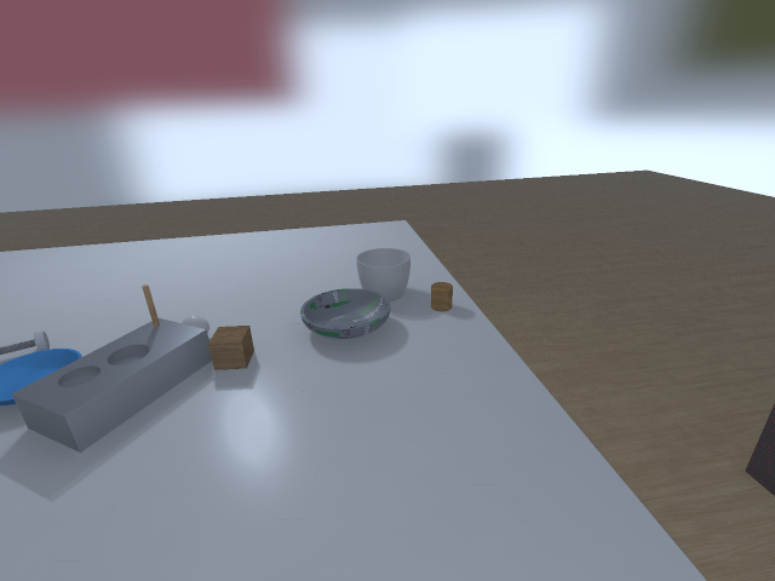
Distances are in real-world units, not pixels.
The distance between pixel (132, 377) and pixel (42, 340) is 22.0 cm.
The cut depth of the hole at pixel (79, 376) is 0.7 cm.
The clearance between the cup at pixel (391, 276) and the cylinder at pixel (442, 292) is 4.3 cm.
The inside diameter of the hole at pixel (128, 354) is 4.1 cm.
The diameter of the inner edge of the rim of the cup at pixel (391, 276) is 7.9 cm.
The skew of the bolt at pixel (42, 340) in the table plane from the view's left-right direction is 32 degrees.
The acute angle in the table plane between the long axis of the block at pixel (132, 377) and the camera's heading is 25 degrees.
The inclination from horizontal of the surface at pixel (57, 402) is 0 degrees.
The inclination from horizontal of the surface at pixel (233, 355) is 90 degrees.
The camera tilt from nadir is 65 degrees.
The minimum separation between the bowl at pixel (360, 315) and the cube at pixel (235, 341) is 6.5 cm.
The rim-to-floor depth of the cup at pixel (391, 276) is 5.7 cm.
